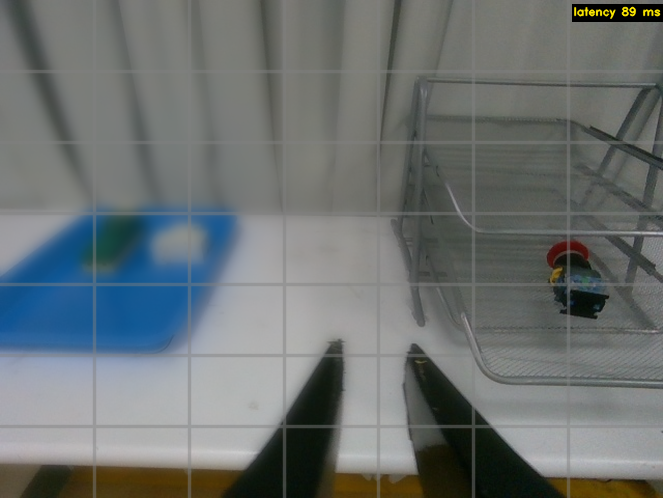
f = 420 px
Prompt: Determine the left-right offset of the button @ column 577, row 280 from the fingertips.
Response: right 21.0 cm

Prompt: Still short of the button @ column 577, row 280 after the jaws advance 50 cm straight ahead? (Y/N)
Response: N

